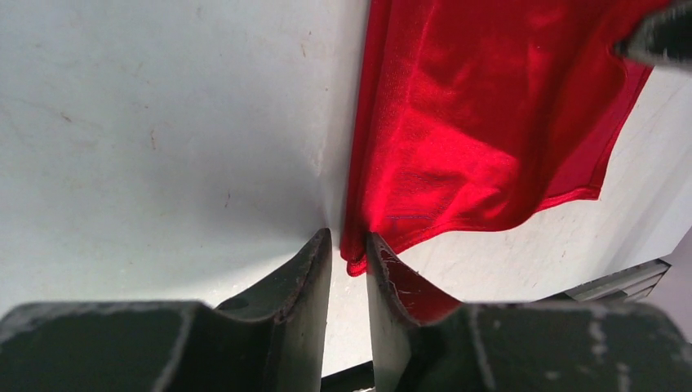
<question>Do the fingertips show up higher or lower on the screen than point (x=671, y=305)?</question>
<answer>Higher.</answer>
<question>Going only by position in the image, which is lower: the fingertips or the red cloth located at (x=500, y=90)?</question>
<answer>The fingertips.</answer>
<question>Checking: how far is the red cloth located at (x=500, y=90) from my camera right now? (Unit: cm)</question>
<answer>Roughly 16.5 cm.</answer>
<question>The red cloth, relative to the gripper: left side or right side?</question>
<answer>Right.</answer>
